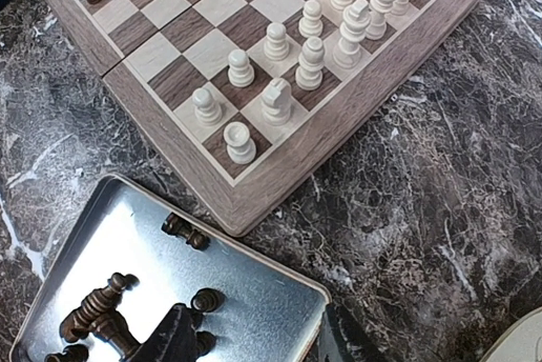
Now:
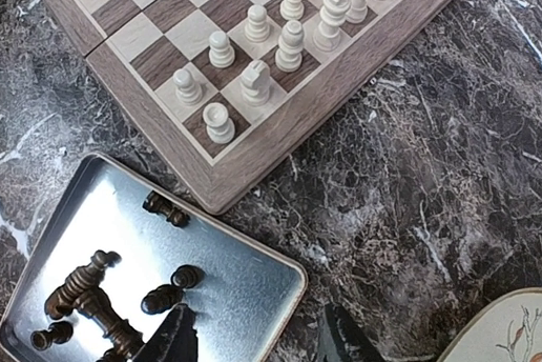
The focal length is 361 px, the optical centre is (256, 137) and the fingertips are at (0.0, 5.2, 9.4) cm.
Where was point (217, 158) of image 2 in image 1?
[238, 179]
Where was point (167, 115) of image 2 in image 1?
[186, 135]
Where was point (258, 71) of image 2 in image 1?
[280, 89]
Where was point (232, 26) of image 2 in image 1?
[251, 45]
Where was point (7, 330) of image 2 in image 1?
[21, 352]
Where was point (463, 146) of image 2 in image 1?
[486, 161]
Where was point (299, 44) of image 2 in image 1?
[320, 61]
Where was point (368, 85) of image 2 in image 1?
[389, 102]
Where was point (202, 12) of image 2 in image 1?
[220, 31]
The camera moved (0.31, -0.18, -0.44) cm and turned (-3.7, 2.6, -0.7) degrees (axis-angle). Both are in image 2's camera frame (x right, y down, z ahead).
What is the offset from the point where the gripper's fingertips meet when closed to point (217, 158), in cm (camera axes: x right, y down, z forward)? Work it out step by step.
Match in image 1: (238, 179)
Lens distortion: small
With the camera's turn undone = (238, 179) rotated by (3.7, -2.6, 0.7) degrees = (221, 155)
Shift in x = 221 - 217 = 4 px, too small to triangulate
Depth: about 21.2 cm
Right of the camera = (x - centre x) * depth / focal length = (217 - 256) * 21.2 / 361 = -2.3 cm
Down from the camera = (y - centre y) * depth / focal length = (158 - 137) * 21.2 / 361 = 1.2 cm
From the fingertips = (right, down, depth) - fingertips = (-2.3, 1.2, 21.2) - (0.0, 5.2, 9.4) = (-2.3, -4.0, 11.8) cm
Between the fingers? no
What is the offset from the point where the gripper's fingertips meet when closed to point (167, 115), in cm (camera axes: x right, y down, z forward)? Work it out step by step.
Match in image 1: (186, 135)
Lens distortion: small
With the camera's turn undone = (186, 135) rotated by (3.7, -2.6, 0.7) degrees = (169, 111)
Shift in y = 111 - 115 = -4 px, too small to triangulate
Depth: about 21.9 cm
Right of the camera = (x - centre x) * depth / focal length = (167 - 256) * 21.9 / 361 = -5.4 cm
Down from the camera = (y - centre y) * depth / focal length = (115 - 137) * 21.9 / 361 = -1.3 cm
From the fingertips = (right, down, depth) - fingertips = (-5.4, -1.3, 21.9) - (0.0, 5.2, 9.4) = (-5.4, -6.5, 12.5) cm
Between the fingers? no
